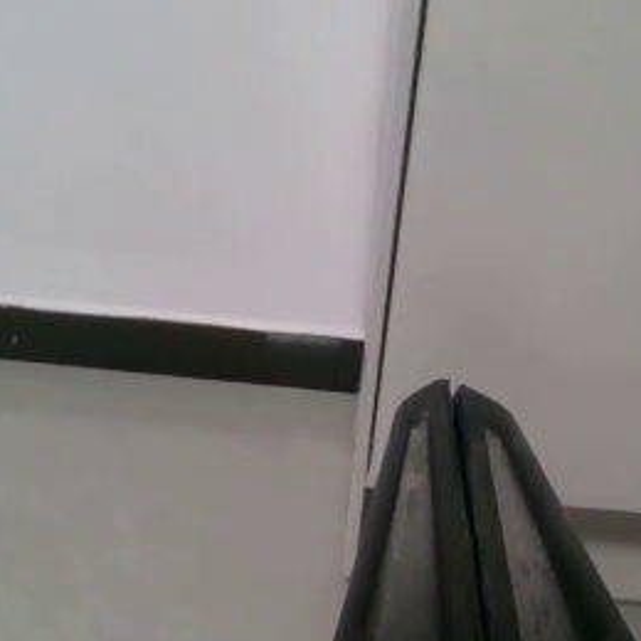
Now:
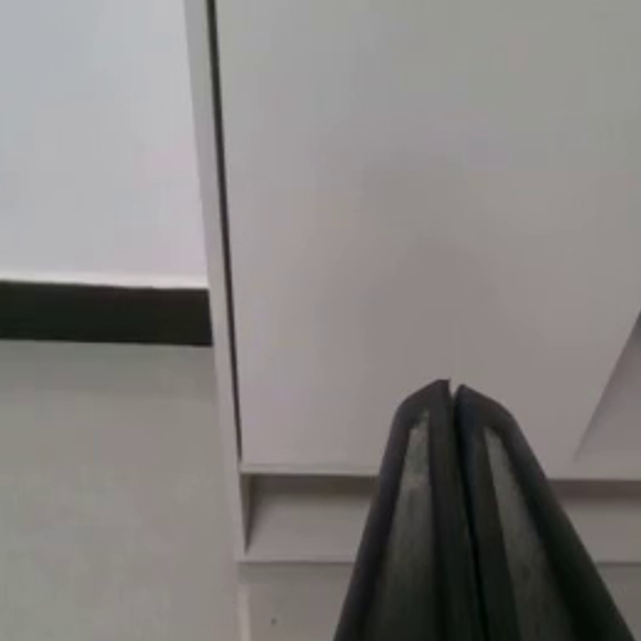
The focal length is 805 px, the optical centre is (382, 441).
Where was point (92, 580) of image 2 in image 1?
[214, 586]
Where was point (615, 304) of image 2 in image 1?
out of view
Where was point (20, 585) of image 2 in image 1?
[150, 586]
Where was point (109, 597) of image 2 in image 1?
[229, 603]
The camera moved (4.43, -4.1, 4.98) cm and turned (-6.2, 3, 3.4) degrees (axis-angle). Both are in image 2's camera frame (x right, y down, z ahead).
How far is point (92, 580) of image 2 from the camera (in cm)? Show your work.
In image 1: (214, 586)
Lens distortion: small
Without the rotation = (214, 586) rotated by (6.2, -3, -3.4) degrees = (179, 510)
Parallax in x = 179 − 92 = 87 px
Pixels from centre = 179 − 382 = -203 px
Depth = (focal length × move right − pixels from centre × move ahead) / parallax = (805 × 4.43 − (-203) × 4.98) / 87 = (3566.15 − (-1010.94)) / 87 = 4577.09 / 87 = 52.6 cm
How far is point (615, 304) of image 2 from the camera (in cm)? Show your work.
In image 1: out of view, so can't triangulate
Estimated depth ≈ 37.9 cm
